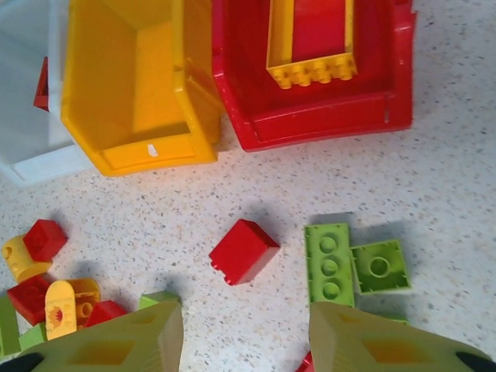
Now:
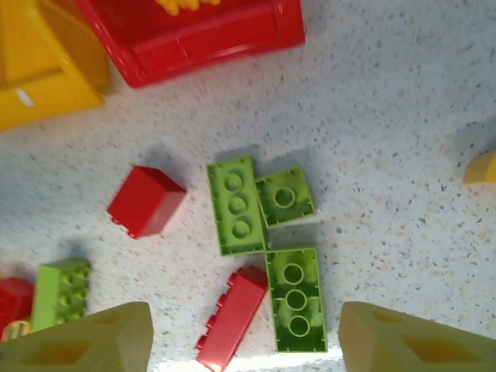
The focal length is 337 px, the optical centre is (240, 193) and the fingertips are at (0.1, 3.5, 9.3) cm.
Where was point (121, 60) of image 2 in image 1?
[241, 128]
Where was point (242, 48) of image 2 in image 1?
[351, 127]
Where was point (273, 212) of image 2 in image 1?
[367, 279]
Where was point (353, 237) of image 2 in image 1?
[446, 315]
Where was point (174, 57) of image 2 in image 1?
[286, 129]
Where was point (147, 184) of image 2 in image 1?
[249, 237]
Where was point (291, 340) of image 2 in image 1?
out of view
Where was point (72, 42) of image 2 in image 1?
[201, 110]
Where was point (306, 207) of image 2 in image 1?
[400, 279]
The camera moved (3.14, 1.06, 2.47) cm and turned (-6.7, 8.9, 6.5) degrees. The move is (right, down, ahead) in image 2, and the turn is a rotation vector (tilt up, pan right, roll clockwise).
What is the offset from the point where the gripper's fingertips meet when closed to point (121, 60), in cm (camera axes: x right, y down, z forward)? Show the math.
In image 1: (241, 128)
Lens distortion: small
With the camera's turn undone = (241, 128) rotated by (6.7, -8.9, -6.5) degrees = (177, 88)
Shift in x = 177 − 121 = 56 px
Pixels from centre = 177 − 240 = -63 px
Depth = (focal length × move right − pixels from centre × move ahead) ÷ shift = (337 × 3.14 − (-63) × 2.47) ÷ 56 = (1058.18 − (-155.61)) ÷ 56 = 1213.79 ÷ 56 = 21.7 cm
Right of the camera = (x − centre x) × depth ÷ focal length = (121 − 240) × 21.7 ÷ 337 = -7.7 cm
Down from the camera = (y − centre y) × depth ÷ focal length = (60 − 193) × 21.7 ÷ 337 = -8.6 cm
Offset = (right, down, depth) − fingertips = (-7.7, -8.6, 21.7) − (0.1, 3.5, 9.3) = (-7.8, -12.1, 12.4) cm
Between the fingers? no
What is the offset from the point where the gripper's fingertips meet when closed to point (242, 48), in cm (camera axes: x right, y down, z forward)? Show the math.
In image 1: (351, 127)
Lens distortion: small
With the camera's turn undone = (351, 127) rotated by (6.7, -8.9, -6.5) degrees = (288, 79)
Shift in x = 288 − 242 = 46 px
Pixels from centre = 288 − 240 = 48 px
Depth = (focal length × move right − pixels from centre × move ahead) ÷ shift = (337 × 3.14 − 48 × 2.47) ÷ 46 = (1058.18 − 118.56) ÷ 46 = 939.62 ÷ 46 = 20.4 cm
Right of the camera = (x − centre x) × depth ÷ focal length = (242 − 240) × 20.4 ÷ 337 = 0.1 cm
Down from the camera = (y − centre y) × depth ÷ focal length = (48 − 193) × 20.4 ÷ 337 = -8.8 cm
Offset = (right, down, depth) − fingertips = (0.1, -8.8, 20.4) − (0.1, 3.5, 9.3) = (0.0, -12.3, 11.1) cm
Between the fingers? no
